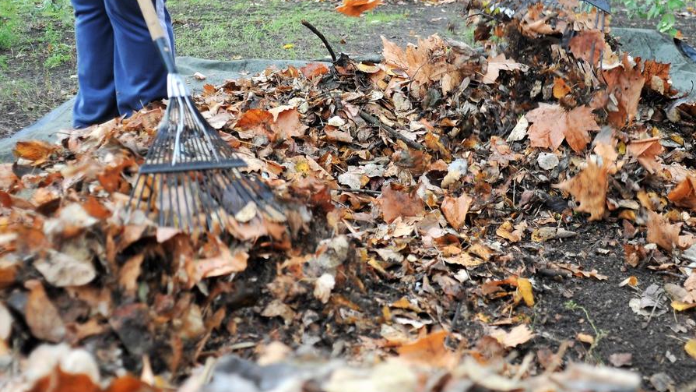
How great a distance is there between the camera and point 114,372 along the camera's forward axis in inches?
47.7

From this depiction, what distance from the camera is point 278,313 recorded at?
151 centimetres

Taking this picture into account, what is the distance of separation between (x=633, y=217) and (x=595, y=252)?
20cm

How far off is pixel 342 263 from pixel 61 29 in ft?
15.4

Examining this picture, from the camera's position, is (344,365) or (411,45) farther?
(411,45)

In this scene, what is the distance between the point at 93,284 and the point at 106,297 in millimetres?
50

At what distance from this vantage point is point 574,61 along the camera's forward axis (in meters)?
2.54

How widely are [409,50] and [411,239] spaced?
1.21m

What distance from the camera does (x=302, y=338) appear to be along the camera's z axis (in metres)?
1.49

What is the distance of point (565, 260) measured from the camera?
200 cm

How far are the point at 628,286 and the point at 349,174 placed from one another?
0.95 metres

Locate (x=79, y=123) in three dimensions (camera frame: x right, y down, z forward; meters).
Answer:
(-1.01, -0.28, 2.61)

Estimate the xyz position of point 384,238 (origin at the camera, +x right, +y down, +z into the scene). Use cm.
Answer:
(11, 12, 196)

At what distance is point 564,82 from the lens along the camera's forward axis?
2509mm

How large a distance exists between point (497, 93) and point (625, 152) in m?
0.59

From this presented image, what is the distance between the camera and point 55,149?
209 centimetres

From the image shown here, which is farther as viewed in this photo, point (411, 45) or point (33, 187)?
point (411, 45)

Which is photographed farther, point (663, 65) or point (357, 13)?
point (357, 13)

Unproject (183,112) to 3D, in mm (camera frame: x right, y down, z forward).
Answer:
(-407, -209, 1714)

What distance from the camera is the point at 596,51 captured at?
2566 mm

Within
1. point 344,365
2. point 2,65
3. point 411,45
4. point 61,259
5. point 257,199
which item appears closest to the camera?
point 344,365

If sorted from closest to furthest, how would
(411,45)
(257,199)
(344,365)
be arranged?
(344,365) < (257,199) < (411,45)

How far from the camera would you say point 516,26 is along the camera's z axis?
2748mm
